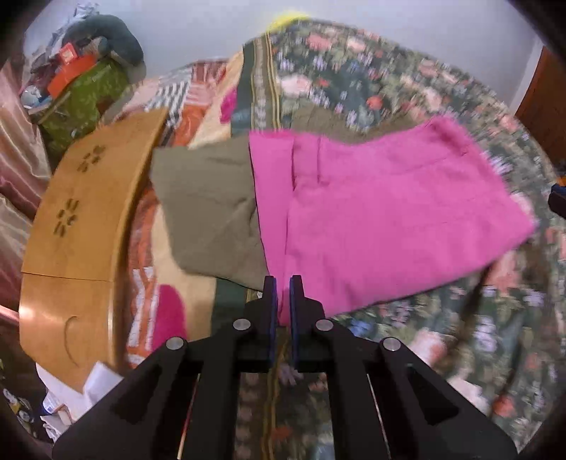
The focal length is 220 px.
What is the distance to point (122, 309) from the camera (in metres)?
0.19

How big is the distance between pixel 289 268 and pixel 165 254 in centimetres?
10.0

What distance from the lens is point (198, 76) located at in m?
0.48

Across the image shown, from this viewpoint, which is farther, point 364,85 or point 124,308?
point 364,85

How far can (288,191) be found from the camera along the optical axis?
186mm

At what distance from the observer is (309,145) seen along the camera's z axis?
0.663 ft

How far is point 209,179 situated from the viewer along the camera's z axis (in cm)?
19.6

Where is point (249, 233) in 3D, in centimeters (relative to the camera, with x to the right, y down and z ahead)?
(-2.9, 0.4, 17.9)

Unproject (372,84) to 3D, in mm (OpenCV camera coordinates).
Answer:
(144, -234, 278)

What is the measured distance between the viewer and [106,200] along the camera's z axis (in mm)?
236

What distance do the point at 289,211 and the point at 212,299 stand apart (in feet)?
0.30

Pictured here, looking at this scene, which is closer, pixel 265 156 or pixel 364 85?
pixel 265 156

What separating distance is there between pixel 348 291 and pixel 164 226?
0.16 meters

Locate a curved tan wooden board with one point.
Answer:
[82,219]

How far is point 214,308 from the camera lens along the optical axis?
13.3 cm

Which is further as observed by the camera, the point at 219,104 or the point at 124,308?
the point at 219,104

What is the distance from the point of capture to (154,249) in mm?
170

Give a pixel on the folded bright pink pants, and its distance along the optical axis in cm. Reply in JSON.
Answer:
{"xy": [371, 212], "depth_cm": 16.2}

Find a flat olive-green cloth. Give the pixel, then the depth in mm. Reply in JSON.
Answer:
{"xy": [208, 209], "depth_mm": 177}

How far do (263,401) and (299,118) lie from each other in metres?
0.29
